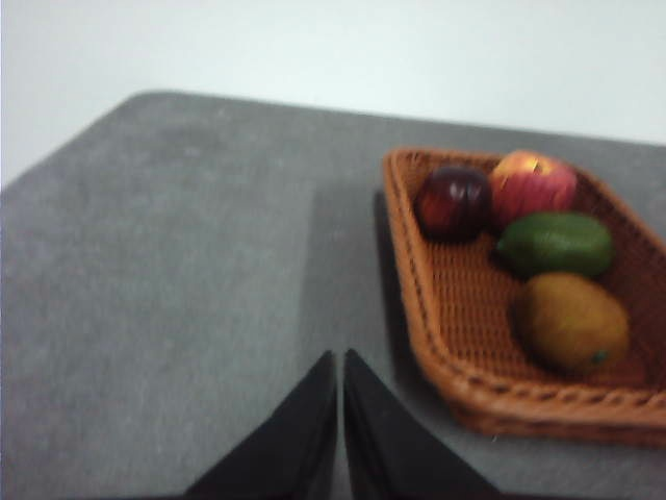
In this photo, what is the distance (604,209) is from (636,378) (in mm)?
154

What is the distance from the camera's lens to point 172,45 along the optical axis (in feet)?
2.133

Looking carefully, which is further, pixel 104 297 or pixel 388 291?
pixel 388 291

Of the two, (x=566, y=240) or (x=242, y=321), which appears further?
(x=566, y=240)

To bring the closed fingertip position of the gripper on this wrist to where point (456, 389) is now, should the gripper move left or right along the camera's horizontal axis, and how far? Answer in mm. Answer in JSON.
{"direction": "right", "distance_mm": 50}

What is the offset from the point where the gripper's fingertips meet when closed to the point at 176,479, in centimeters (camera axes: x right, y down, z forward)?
(-7.7, 7.6, 9.5)

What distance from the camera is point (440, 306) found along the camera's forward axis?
1.078 feet

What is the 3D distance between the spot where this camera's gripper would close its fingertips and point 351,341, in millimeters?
184

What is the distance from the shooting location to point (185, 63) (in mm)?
664

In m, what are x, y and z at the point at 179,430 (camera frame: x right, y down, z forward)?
(-0.081, 0.091, 0.240)

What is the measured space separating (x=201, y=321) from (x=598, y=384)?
0.246m

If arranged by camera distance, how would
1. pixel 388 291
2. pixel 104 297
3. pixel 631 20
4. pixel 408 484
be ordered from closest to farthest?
pixel 408 484 < pixel 104 297 < pixel 388 291 < pixel 631 20

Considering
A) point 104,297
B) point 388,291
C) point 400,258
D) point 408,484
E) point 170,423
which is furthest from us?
point 388,291

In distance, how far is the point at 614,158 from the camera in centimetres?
66.3

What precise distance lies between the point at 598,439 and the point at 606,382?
4.0cm

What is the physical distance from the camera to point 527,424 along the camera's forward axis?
0.243 m

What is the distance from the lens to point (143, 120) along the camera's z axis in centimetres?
58.7

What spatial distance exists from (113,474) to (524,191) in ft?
1.087

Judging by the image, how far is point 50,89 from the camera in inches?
26.61

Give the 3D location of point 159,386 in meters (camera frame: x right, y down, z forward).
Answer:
(-0.099, 0.075, 0.261)

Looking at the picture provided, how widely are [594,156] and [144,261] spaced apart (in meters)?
0.601

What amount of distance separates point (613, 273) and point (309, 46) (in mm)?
492

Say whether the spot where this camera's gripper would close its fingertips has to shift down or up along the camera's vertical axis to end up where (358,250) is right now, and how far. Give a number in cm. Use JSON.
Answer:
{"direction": "up", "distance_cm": 3.0}

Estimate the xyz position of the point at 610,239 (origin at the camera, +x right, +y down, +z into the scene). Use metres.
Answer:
(0.195, -0.008, 0.344)

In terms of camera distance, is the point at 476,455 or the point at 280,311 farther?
the point at 280,311

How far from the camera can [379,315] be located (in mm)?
329

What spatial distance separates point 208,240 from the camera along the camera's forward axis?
384mm
